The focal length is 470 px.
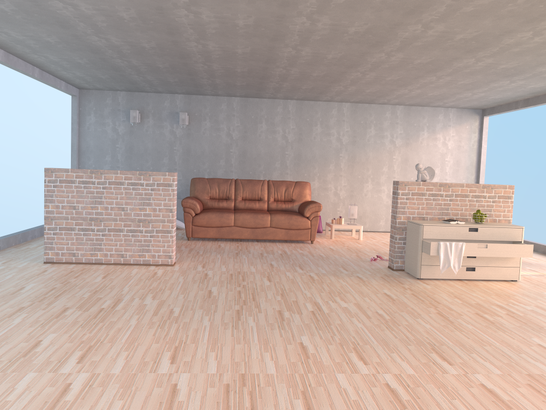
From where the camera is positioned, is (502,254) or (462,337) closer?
(462,337)

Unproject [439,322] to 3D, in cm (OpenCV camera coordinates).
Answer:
(128, 91, 365)

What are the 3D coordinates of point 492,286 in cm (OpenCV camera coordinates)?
(230, 85, 495)

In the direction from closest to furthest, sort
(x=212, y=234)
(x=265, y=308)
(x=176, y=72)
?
(x=265, y=308), (x=176, y=72), (x=212, y=234)

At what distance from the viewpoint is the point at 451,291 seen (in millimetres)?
4654

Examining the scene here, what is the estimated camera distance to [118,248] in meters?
5.29

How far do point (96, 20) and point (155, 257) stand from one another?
2510 millimetres

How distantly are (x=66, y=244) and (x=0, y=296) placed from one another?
1.38 m

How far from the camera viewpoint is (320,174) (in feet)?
29.9

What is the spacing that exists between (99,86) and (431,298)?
6622 millimetres

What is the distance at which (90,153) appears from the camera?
873 cm

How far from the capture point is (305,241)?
7.66 meters

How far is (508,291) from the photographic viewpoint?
4767 mm

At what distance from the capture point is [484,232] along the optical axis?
5.14 m

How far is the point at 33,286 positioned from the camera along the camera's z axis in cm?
426

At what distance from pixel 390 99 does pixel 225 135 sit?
121 inches

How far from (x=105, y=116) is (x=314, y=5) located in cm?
594

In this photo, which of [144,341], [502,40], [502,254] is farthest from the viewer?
[502,254]

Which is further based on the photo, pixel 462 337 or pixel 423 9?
pixel 423 9

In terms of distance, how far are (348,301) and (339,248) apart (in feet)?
9.74

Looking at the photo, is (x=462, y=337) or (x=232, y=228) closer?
(x=462, y=337)

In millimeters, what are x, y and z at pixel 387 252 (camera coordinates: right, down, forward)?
(1670, 689, 6905)

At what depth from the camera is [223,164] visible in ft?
29.3
